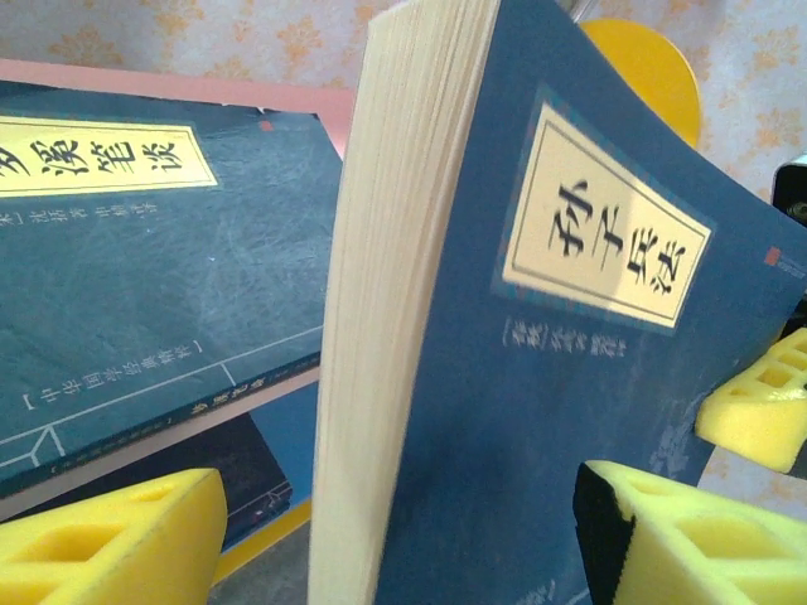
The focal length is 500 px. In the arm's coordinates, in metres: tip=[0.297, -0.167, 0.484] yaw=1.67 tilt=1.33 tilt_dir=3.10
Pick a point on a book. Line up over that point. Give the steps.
Book: at (550, 277)
Where the gripper would land: (403, 487)
Gap right in the picture: about 0.011 m
Gap up in the picture: about 0.026 m
Picture right, in the arm's axes = (cos(yaw), sin(yaw)) = (cos(1.67), sin(1.67)) = (-0.099, 0.995)
Picture up, in the arm's axes = (-sin(yaw), cos(yaw)) = (-0.995, -0.099)
Move = gap right * picture right + gap up * picture up = 0.011 * (-0.099, 0.995) + 0.026 * (-0.995, -0.099) = (-0.027, 0.008) m
Goal = tip + move = (0.297, -0.167) + (-0.027, 0.008) = (0.270, -0.159) m
Length of the move = sqrt((-0.027)^2 + 0.008^2) = 0.028 m
Lined up before moving (within 0.02 m)? 0.028 >= 0.02, so no
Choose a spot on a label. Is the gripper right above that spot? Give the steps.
Label: at (48, 156)
Where the gripper would land: (403, 487)
Gap right in the picture: about -0.114 m
Gap up in the picture: about 0.111 m
Picture right, in the arm's axes = (cos(yaw), sin(yaw)) = (cos(1.67), sin(1.67)) = (-0.099, 0.995)
Picture up, in the arm's axes = (-sin(yaw), cos(yaw)) = (-0.995, -0.099)
Move = gap right * picture right + gap up * picture up = -0.114 * (-0.099, 0.995) + 0.111 * (-0.995, -0.099) = (-0.099, -0.124) m
Goal = tip + move = (0.297, -0.167) + (-0.099, -0.124) = (0.198, -0.291) m
Length of the move = sqrt((-0.099)^2 + (-0.124)^2) = 0.159 m
Lined up (within 0.02 m)? 0.159 >= 0.02, so no
